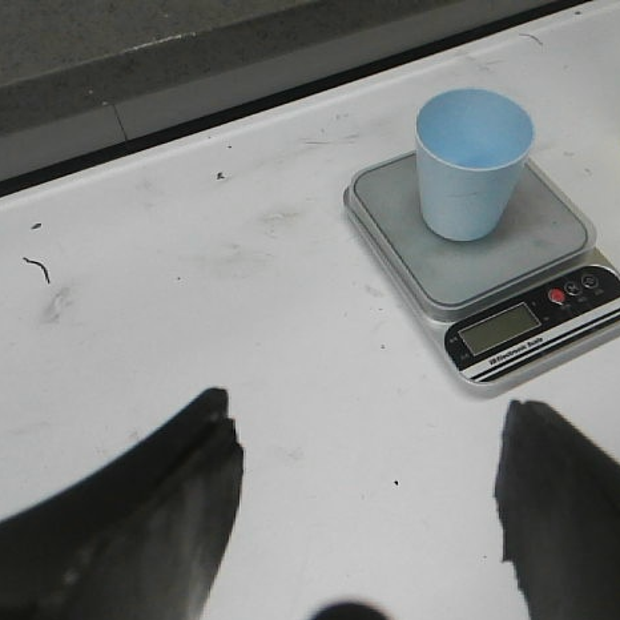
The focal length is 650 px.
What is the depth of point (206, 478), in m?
0.099
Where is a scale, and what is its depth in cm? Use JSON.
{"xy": [511, 302], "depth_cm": 45.1}
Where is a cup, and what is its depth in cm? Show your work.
Location: (474, 132)
Opposite edges: (474, 88), (474, 238)
Size in pixels = 238 - 88 = 150 px
Physical size ~ 9.9 cm
Distance from the camera = focal length * physical size / size in pixels = 650 * 9.9 / 150 = 42.9 cm
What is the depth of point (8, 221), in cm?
51.9
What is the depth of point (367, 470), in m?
0.403
